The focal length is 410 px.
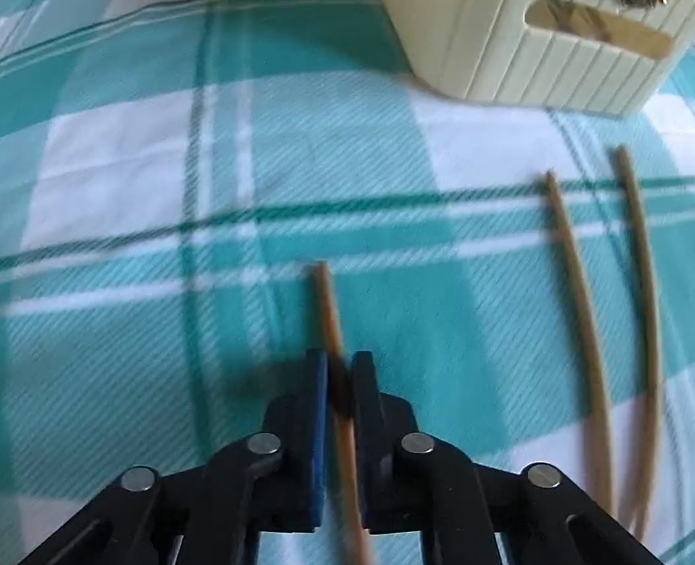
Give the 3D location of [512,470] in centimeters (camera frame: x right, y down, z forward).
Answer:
(5.5, 6.3, 11.8)

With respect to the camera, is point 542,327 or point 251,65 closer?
point 542,327

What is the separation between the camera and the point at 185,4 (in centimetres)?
19.3

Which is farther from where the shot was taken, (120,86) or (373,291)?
(120,86)

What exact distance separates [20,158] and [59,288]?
8.4 centimetres

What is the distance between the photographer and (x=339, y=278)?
0.451ft

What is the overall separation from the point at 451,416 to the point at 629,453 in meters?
0.080

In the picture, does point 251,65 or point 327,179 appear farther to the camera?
point 251,65

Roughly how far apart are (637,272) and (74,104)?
0.283 metres

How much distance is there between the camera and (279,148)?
15.6 cm

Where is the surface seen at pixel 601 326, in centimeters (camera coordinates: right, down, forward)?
(10.1, 1.9, 13.8)

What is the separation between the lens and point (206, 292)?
13.1cm

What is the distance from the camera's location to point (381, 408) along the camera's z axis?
96 millimetres

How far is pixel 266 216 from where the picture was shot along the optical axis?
144mm

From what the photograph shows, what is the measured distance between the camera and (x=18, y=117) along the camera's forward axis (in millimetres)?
154

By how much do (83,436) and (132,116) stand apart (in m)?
0.138

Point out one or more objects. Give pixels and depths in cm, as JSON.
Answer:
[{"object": "wooden chopstick", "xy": [327, 304], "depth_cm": 13.4}, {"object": "teal checked cloth", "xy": [138, 193], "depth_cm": 14.3}]

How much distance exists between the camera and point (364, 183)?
0.501 feet
